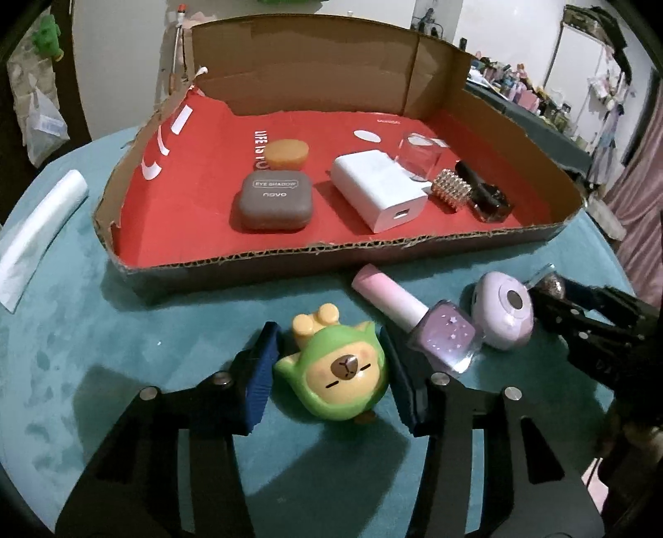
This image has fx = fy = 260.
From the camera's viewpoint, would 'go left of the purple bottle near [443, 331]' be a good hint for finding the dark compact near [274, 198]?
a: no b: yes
b
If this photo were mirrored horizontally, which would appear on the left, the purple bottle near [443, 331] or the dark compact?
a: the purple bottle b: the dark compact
a
